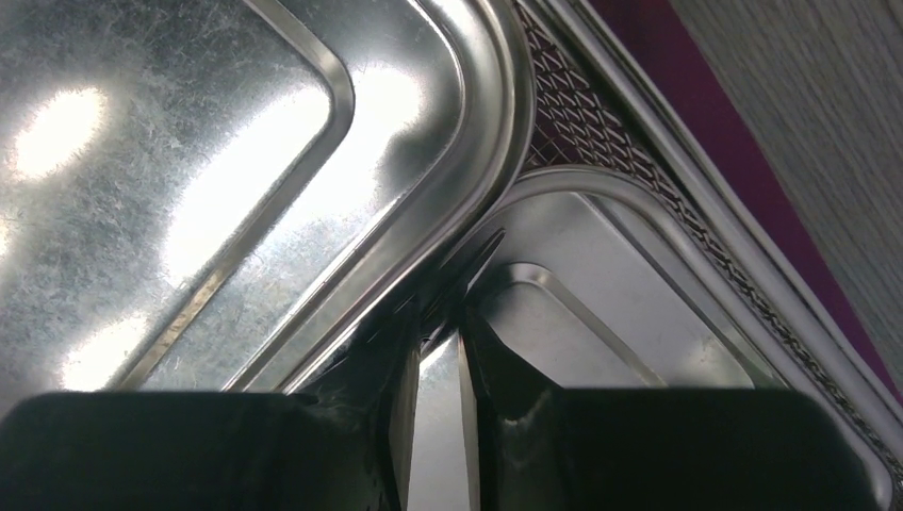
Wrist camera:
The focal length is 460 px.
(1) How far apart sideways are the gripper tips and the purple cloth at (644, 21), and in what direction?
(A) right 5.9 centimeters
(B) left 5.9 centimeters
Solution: (A) right 5.9 centimeters
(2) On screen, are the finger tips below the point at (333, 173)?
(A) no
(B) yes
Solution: (B) yes
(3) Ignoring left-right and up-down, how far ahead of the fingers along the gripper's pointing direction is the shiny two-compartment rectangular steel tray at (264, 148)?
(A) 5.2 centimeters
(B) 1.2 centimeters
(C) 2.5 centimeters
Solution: (C) 2.5 centimeters
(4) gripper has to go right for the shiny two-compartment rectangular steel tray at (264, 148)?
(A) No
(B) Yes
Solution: (A) No
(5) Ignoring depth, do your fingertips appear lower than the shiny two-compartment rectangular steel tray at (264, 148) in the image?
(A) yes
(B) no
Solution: (A) yes
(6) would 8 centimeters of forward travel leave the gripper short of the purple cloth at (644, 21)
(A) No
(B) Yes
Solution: (A) No
